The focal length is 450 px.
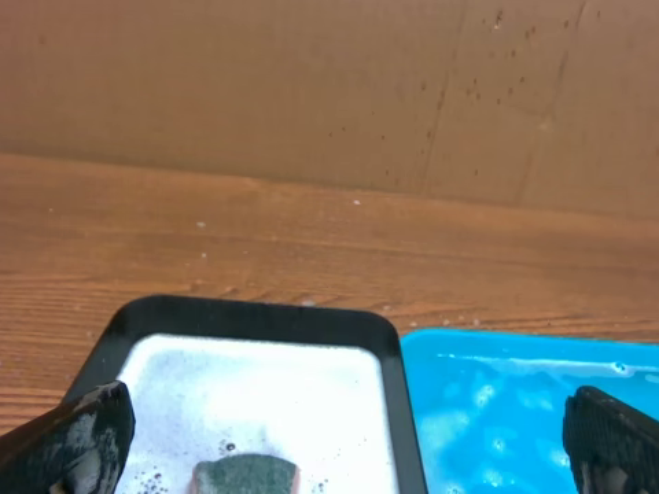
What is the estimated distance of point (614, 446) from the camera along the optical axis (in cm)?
7.6

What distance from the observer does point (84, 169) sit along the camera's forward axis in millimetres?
574

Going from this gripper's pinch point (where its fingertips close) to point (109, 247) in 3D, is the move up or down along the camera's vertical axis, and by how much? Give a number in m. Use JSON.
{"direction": "up", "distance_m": 0.033}

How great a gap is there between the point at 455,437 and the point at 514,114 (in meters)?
0.45

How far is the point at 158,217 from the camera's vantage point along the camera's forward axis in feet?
1.60

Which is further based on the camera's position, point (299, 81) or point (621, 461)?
point (299, 81)

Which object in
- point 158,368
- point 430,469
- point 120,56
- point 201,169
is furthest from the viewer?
point 201,169

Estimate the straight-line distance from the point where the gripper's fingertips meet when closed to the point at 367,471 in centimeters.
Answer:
18.4

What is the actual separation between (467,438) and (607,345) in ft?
0.55

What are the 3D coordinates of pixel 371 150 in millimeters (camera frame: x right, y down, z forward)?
(57, -130, 600)

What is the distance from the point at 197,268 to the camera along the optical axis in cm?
41.7

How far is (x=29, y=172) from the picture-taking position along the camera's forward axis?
549mm

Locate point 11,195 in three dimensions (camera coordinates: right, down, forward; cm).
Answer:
(-34.3, -5.6, 49.5)

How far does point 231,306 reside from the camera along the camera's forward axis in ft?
1.04

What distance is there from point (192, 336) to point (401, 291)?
194 millimetres

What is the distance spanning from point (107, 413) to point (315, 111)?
1.740 ft

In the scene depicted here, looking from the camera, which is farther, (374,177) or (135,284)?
(374,177)

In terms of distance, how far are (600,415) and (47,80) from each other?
2.190ft

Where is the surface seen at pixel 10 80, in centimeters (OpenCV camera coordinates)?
(-39.2, -20.5, 56.3)

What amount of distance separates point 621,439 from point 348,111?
54.3 centimetres

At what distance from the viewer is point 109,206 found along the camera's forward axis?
49.8cm

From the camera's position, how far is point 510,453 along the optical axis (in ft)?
0.90

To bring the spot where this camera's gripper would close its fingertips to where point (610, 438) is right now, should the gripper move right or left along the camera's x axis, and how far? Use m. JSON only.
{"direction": "right", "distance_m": 0.047}

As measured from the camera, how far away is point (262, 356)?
0.32 meters

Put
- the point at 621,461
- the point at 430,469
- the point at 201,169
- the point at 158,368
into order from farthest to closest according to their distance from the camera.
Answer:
the point at 201,169
the point at 158,368
the point at 430,469
the point at 621,461

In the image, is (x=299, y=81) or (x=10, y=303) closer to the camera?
(x=10, y=303)

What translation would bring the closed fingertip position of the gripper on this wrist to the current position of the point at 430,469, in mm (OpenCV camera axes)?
(56, 98, 165)
